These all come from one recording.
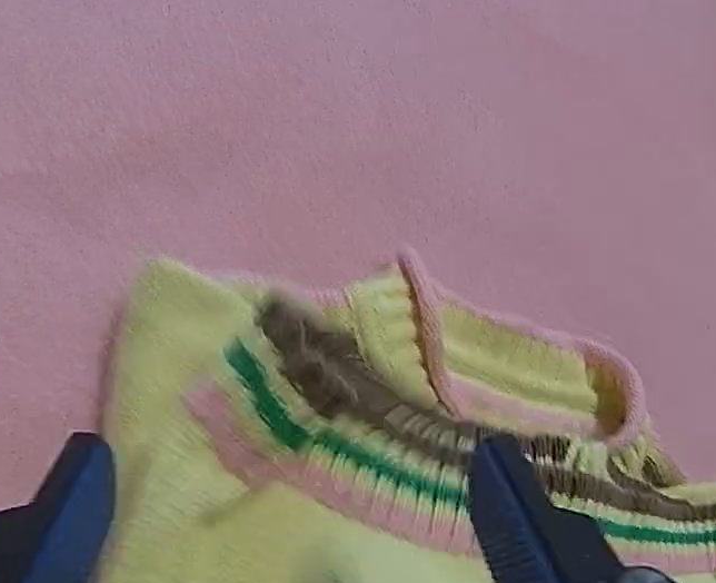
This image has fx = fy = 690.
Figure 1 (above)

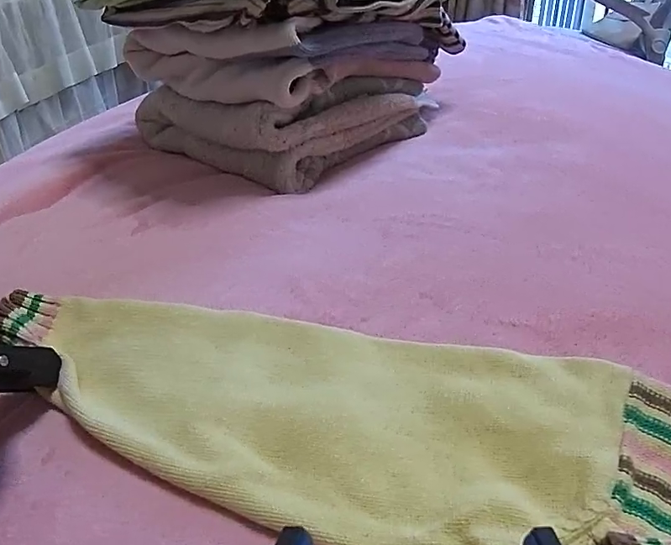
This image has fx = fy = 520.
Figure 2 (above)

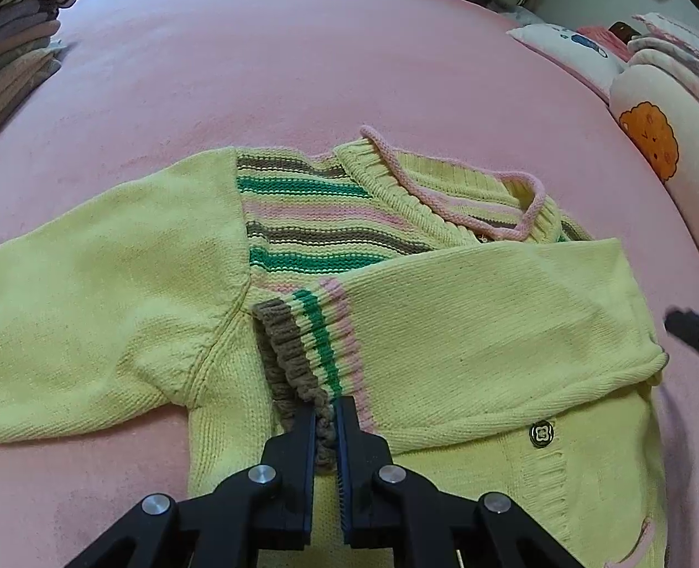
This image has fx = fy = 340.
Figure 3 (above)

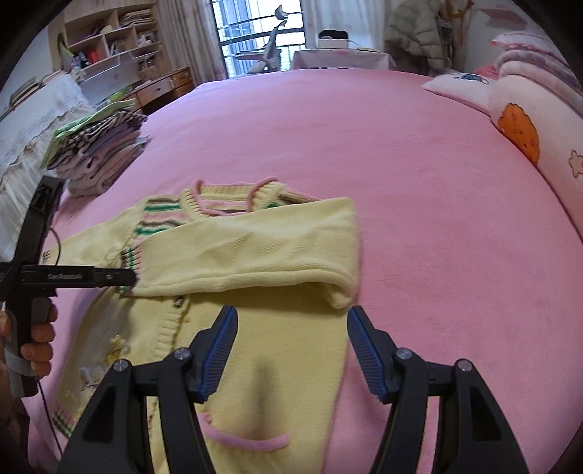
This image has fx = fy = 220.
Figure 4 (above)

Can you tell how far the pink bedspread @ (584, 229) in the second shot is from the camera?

346mm.

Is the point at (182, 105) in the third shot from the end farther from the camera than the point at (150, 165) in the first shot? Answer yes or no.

Yes.

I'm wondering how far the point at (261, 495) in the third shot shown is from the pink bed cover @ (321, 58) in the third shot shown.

349mm.

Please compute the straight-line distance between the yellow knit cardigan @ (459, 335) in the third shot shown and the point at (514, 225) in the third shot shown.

110mm.

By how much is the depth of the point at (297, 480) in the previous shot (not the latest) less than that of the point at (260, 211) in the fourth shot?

160mm.

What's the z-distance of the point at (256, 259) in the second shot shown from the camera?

315mm.

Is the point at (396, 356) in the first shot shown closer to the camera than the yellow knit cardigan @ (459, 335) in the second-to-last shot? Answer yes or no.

No.

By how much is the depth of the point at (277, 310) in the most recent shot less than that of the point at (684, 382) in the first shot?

188mm.

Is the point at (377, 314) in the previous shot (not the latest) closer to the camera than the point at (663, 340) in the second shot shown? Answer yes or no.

Yes.

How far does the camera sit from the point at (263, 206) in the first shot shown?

239mm.

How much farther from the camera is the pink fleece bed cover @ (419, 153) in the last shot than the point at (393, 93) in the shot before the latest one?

52mm.

